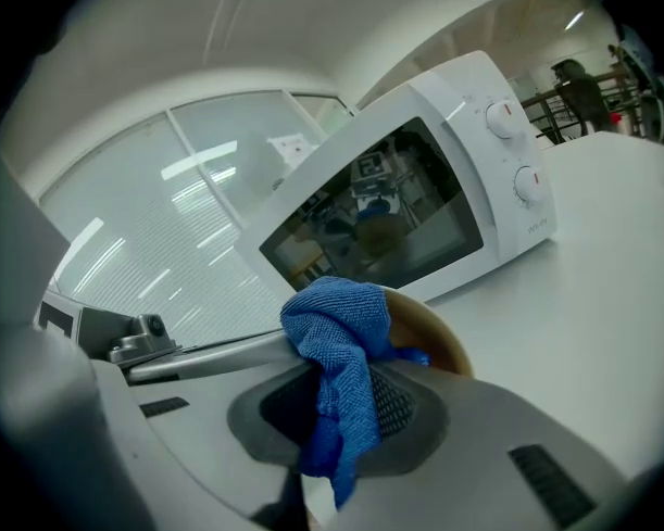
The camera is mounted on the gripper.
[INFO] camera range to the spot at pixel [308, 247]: 219 millimeters
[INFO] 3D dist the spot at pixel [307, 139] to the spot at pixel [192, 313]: 1345 millimeters
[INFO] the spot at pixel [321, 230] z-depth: 203 millimeters
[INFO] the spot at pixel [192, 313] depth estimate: 596 millimeters
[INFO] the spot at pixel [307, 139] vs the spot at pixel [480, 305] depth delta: 944 millimeters
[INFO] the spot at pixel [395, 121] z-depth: 124 millimeters
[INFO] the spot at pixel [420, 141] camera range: 127 millimeters
